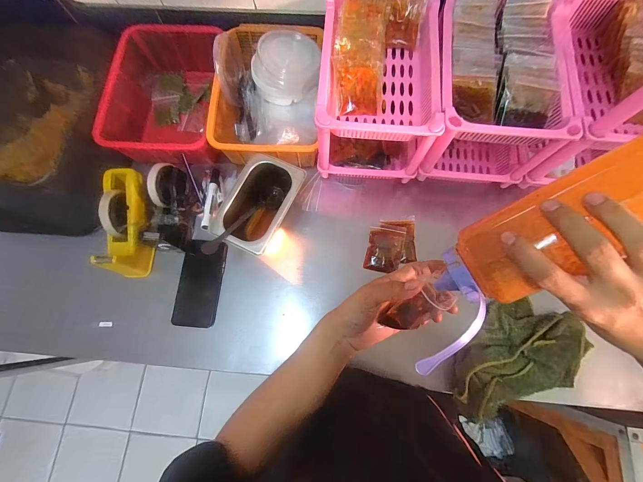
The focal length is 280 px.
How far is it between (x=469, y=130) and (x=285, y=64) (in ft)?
1.292

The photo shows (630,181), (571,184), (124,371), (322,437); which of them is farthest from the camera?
(124,371)

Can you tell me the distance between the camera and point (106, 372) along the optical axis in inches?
50.13

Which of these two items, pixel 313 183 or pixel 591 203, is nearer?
pixel 591 203

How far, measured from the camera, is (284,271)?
0.564 m

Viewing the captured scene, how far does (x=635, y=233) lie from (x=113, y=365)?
166.9cm

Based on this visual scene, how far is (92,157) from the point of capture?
690 mm

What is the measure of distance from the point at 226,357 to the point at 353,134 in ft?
1.523

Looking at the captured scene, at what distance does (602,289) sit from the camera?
0.696 ft

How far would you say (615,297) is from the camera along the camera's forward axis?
0.209 metres

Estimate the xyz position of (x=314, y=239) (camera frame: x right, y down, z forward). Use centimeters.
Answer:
(-1.4, -0.2, 58.5)

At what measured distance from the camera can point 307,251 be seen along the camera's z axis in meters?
0.579

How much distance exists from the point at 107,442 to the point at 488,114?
1812mm

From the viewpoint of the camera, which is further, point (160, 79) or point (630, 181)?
point (160, 79)

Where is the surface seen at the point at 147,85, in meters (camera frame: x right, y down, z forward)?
(-0.406, -0.365, 0.661)

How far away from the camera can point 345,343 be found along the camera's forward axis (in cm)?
34.6

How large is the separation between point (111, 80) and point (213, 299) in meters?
0.492

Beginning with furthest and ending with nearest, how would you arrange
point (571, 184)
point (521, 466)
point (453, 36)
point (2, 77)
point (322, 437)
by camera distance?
1. point (521, 466)
2. point (2, 77)
3. point (453, 36)
4. point (322, 437)
5. point (571, 184)

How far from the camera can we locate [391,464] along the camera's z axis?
0.412m

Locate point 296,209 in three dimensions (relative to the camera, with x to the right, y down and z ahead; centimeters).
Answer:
(-5.2, -6.6, 59.6)

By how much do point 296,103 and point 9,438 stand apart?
6.397ft

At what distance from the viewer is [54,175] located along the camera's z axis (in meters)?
0.612

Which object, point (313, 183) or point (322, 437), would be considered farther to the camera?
point (313, 183)
